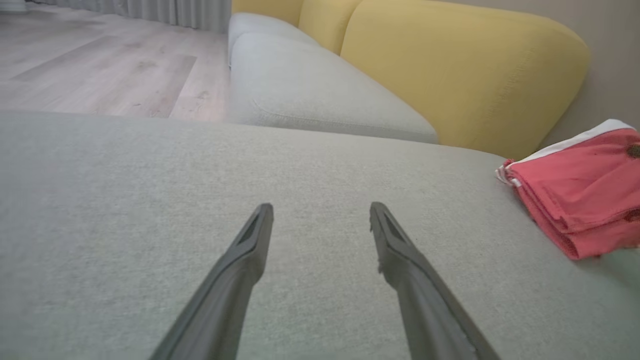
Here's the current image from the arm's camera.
### Pixel (258,132) from pixel (139,252), distance (cm)?
22.9 cm.

### What's the depth of pixel (351,78) in this frame (cm)?
82.7 cm.

### Depth reading at pixel (258,132) (cm)?
34.7 cm.

### Give me the range from the camera to pixel (374,336). Give it in cm.
15.4 cm.

### How far do you reckon pixel (413,258) is from pixel (351,78) (cm)?
85.6 cm.

### Check: pixel (375,275) nearer than 11 cm to camera?
No.

